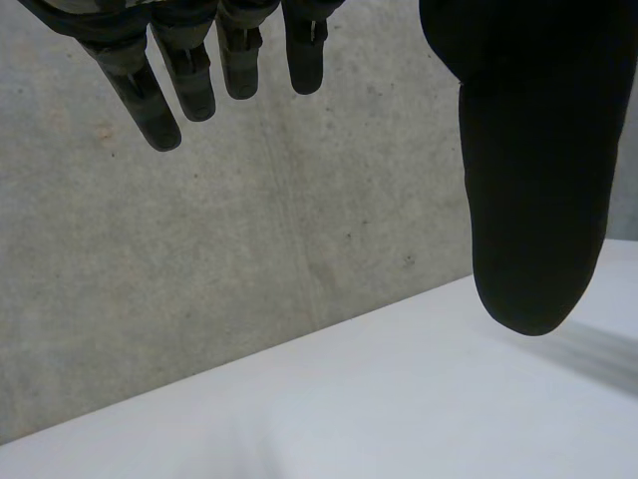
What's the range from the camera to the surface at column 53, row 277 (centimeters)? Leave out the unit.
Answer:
57.7
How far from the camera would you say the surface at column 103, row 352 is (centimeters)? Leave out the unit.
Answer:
60.8
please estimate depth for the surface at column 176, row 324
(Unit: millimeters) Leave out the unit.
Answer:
640
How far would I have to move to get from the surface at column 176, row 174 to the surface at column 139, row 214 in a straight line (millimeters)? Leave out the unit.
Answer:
85
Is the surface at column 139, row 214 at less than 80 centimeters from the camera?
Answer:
yes
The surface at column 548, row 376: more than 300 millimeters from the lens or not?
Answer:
yes
